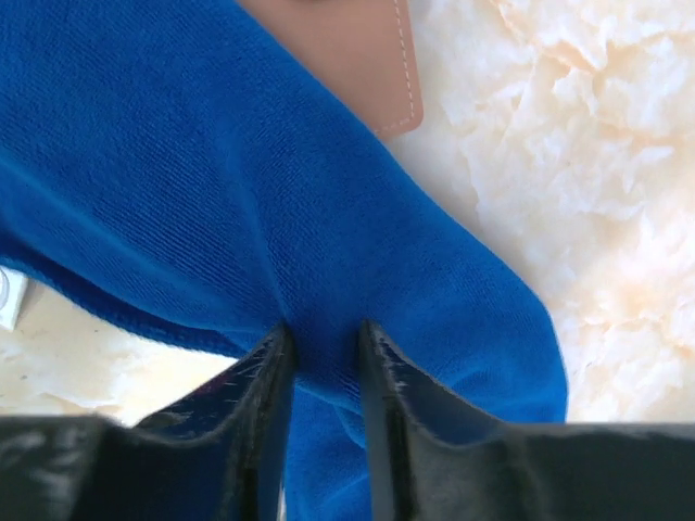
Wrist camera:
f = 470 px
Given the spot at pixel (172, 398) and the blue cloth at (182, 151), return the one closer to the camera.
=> the blue cloth at (182, 151)
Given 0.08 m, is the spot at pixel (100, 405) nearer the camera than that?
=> no
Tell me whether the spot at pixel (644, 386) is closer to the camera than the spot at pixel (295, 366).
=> no
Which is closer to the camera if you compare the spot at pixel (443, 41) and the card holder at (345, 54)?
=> the card holder at (345, 54)
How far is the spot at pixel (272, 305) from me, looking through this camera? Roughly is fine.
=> about 0.14 m
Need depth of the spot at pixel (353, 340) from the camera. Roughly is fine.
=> about 0.15 m
